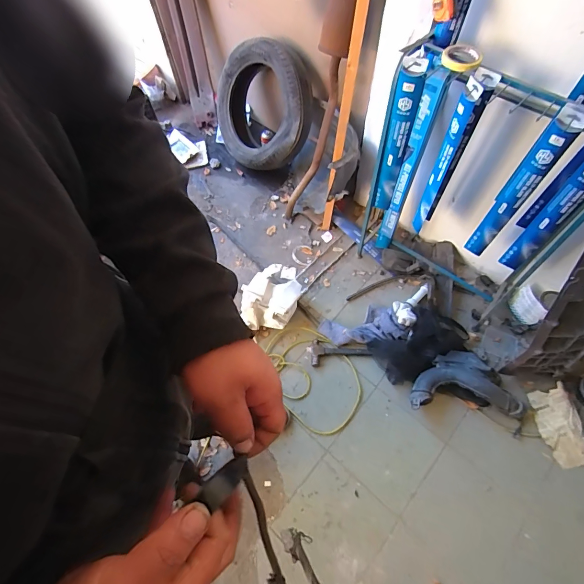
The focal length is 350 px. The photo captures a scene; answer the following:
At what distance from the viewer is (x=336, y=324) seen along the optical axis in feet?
4.746

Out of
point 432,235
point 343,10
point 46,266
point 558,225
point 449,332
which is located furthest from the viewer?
point 432,235

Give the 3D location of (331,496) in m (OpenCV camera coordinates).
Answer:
(0.132, 0.680, 1.169)

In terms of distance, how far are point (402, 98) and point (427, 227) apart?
70.0 centimetres

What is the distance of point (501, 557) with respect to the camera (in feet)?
3.610

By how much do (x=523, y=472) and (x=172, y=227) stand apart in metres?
1.418

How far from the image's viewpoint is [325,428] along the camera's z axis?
128.1cm

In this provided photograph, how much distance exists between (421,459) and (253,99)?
6.137 ft

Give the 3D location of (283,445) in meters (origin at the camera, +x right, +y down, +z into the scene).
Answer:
(-0.029, 0.551, 1.260)

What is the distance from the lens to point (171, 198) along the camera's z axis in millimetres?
314

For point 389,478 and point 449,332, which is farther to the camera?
point 449,332

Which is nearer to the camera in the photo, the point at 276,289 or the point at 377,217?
the point at 276,289

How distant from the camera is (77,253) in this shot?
225mm

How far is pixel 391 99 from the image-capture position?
990 mm

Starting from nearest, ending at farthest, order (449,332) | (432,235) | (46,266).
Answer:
(46,266) < (449,332) < (432,235)

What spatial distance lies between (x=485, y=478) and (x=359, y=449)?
16.81 inches

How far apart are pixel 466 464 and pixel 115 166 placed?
4.502ft

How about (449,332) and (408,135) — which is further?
(449,332)

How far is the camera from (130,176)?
0.992 feet

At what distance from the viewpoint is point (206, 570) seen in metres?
0.260

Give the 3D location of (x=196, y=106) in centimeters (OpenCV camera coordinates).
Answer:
(-53.5, -103.8, 195.4)

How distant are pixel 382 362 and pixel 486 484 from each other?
0.515 meters

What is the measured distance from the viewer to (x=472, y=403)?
1.292 metres
